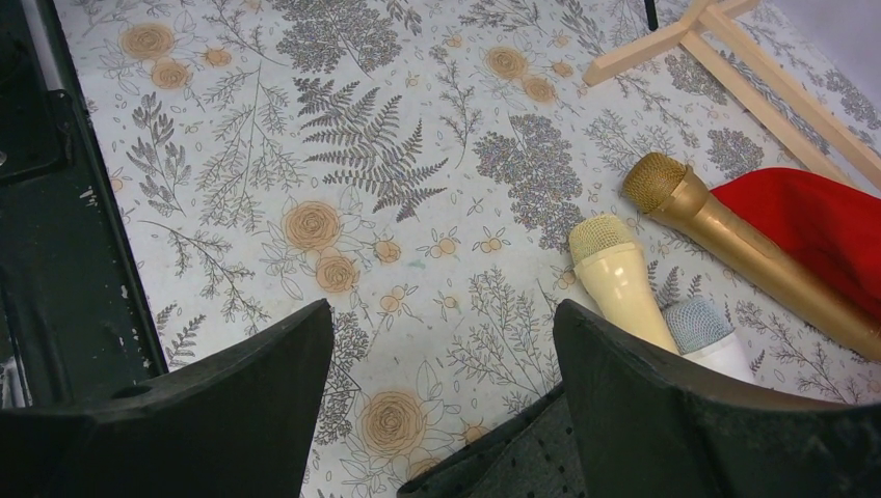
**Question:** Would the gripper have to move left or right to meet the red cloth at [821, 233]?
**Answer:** right

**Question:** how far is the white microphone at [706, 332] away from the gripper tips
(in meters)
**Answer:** Roughly 0.221 meters.

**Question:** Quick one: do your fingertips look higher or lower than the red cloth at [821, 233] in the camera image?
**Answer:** In the camera image, the fingertips appear lower than the red cloth at [821, 233].

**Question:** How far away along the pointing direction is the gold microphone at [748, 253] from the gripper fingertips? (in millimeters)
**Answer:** The gold microphone at [748, 253]: 136 millimeters.

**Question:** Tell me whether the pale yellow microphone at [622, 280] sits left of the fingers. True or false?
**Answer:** False

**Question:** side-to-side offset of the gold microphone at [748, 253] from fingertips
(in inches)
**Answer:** 9.1 inches right.

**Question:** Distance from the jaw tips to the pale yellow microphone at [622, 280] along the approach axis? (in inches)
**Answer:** About 3.7 inches along the axis.

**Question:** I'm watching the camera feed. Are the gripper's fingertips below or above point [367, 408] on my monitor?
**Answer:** The gripper's fingertips appear above point [367, 408] in the image.

